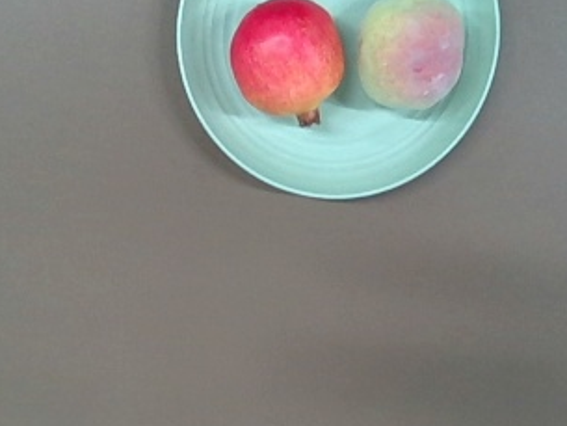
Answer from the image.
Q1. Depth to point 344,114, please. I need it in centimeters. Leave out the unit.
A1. 53.5

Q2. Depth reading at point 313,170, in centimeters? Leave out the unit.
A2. 53.7

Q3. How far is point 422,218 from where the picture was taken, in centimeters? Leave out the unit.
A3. 55.8

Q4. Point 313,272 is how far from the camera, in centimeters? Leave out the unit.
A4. 56.3

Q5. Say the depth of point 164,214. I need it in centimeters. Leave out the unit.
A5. 55.0

